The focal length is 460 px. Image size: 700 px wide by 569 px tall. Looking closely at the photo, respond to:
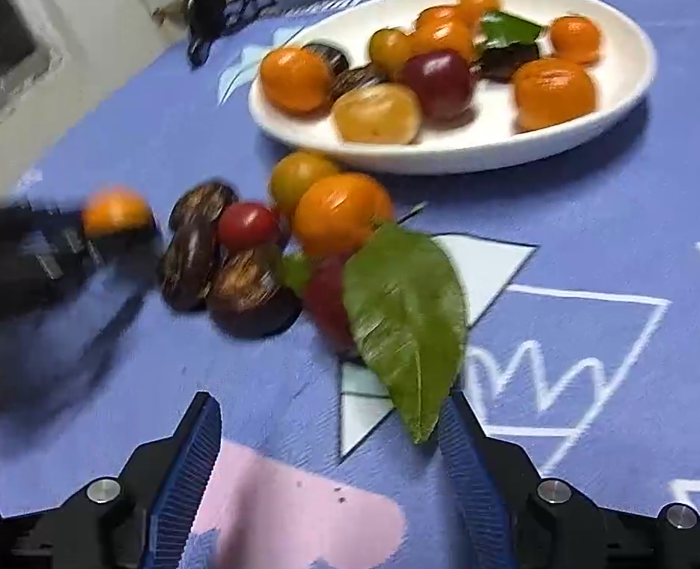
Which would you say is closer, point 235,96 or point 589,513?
point 589,513

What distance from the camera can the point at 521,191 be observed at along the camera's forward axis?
0.672 ft

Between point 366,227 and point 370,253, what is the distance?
3.7 cm

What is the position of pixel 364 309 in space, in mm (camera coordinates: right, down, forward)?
(4, 7, 132)

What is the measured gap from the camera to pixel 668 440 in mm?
117

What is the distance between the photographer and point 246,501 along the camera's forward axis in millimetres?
143

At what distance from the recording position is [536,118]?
197 millimetres

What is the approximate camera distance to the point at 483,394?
149 millimetres

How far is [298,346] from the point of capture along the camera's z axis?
182 millimetres

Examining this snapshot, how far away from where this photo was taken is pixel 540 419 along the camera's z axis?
0.450 ft

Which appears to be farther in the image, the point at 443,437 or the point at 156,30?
the point at 156,30

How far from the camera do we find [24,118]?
1.03 m

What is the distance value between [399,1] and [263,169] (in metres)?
0.21

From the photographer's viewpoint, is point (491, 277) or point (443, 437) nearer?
point (443, 437)

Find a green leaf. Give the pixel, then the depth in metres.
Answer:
(407, 313), 0.128 metres

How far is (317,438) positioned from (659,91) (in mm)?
284

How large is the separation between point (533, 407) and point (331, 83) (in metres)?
0.22

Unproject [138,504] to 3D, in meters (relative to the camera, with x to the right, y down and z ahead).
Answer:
(-0.039, 0.041, 0.073)
